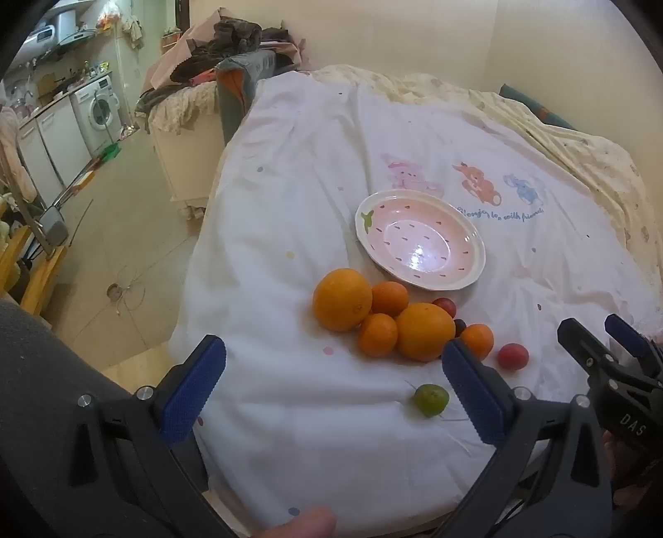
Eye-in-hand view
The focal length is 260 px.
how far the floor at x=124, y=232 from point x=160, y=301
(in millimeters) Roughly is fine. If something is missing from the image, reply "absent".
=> 557 mm
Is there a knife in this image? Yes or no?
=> no
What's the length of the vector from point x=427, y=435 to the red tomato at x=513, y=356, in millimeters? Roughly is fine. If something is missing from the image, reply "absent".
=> 131 mm
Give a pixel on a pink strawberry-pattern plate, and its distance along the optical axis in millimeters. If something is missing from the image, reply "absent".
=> x=473, y=248, 343 mm
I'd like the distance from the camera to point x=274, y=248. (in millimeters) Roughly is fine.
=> 298 mm
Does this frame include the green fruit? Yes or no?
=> yes
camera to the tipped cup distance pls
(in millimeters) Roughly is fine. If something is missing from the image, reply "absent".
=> absent
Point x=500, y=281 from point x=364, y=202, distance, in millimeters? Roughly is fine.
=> 234 mm
